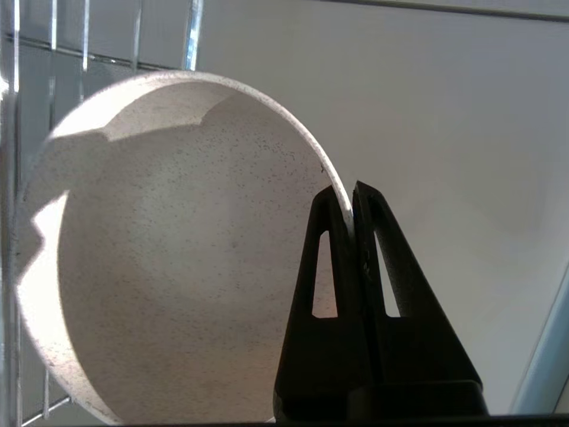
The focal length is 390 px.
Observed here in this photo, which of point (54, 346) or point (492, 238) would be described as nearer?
point (54, 346)

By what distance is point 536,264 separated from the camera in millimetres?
219

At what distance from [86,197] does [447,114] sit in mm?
198

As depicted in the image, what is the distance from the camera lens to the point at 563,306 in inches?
8.31

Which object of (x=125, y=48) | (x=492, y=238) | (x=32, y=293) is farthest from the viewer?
(x=125, y=48)

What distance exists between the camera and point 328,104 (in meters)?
0.259

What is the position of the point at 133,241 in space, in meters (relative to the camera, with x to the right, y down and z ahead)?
(-0.069, 0.013, 0.183)

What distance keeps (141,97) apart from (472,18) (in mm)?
182

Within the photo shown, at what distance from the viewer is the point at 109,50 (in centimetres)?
33.7

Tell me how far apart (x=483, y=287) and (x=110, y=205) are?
219 mm

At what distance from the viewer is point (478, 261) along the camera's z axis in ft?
0.772

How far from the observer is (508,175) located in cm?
21.7

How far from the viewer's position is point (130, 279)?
0.181 meters

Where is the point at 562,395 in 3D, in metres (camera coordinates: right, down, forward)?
(0.167, 0.110, 0.215)

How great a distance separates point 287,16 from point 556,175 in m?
0.196

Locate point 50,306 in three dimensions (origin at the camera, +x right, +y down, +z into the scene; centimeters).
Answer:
(-9.6, 3.8, 16.6)

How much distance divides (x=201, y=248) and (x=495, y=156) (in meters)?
0.175

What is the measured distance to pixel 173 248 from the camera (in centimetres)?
18.3

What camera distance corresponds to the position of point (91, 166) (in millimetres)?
169

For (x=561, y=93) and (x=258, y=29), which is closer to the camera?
(x=561, y=93)

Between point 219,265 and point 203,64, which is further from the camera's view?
point 203,64

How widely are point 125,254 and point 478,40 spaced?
21.8cm

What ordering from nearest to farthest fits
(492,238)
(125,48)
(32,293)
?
(32,293)
(492,238)
(125,48)
